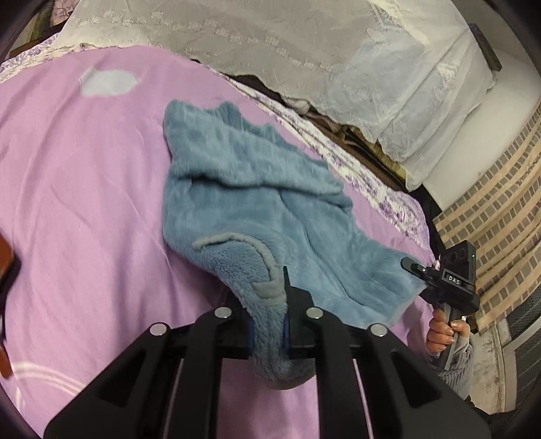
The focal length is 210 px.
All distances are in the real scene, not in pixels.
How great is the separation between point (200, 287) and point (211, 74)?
58.9 centimetres

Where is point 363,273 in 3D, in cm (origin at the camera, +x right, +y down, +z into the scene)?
(14.0, 7.5, 27.7)

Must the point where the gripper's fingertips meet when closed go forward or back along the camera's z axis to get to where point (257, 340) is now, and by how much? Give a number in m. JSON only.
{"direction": "back", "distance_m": 0.056}

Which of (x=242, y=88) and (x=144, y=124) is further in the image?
(x=242, y=88)

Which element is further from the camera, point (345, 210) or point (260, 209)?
point (345, 210)

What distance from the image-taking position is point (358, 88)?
60.0 cm

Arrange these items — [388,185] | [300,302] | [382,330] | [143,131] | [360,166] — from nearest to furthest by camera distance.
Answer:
[382,330], [300,302], [143,131], [360,166], [388,185]

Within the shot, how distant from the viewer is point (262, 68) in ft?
1.944

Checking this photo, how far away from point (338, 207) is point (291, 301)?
0.983 feet

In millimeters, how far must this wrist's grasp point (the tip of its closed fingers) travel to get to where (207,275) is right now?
61

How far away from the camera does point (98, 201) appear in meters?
0.134

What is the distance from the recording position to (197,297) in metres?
0.149

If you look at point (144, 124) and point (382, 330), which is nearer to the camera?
point (382, 330)

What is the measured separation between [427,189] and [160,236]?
1240 mm

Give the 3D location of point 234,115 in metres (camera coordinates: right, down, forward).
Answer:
(-0.059, -0.188, 0.331)

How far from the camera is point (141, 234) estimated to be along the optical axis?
0.486 ft

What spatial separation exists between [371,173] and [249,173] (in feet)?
1.958

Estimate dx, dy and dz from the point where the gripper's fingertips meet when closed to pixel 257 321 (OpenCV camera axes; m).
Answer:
(-0.004, 0.006, -0.052)

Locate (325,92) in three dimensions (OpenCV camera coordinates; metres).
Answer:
(0.211, -0.476, 0.637)

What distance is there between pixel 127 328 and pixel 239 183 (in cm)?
18.8

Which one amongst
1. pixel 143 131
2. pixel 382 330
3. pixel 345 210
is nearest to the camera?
pixel 382 330

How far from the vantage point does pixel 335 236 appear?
0.296 metres

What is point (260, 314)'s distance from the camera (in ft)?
0.262

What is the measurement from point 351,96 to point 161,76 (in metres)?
0.639

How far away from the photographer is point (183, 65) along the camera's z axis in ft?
1.400

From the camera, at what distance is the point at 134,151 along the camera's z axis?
188 mm

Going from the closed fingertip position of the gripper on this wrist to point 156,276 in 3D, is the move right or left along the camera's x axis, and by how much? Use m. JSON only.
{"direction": "left", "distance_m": 0.084}
